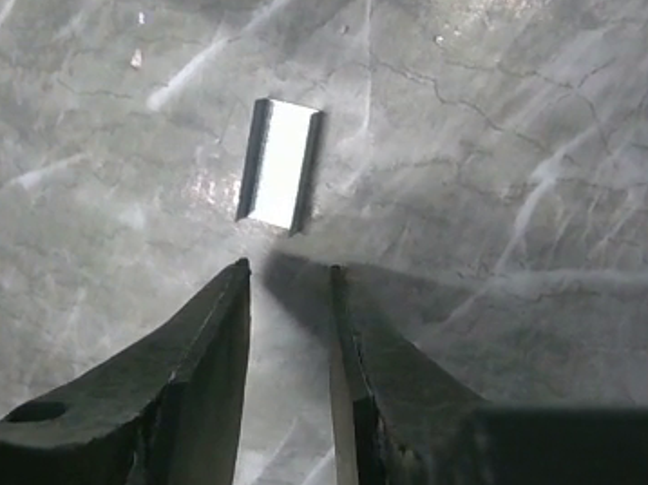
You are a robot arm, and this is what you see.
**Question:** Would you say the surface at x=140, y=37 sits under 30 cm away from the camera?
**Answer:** Yes.

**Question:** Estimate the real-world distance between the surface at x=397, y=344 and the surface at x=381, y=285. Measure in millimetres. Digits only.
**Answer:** 50

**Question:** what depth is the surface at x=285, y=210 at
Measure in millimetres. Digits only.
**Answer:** 152

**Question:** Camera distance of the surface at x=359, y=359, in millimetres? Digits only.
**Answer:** 95

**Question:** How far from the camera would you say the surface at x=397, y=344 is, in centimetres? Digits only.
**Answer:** 10.0

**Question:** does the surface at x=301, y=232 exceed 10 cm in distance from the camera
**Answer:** Yes.

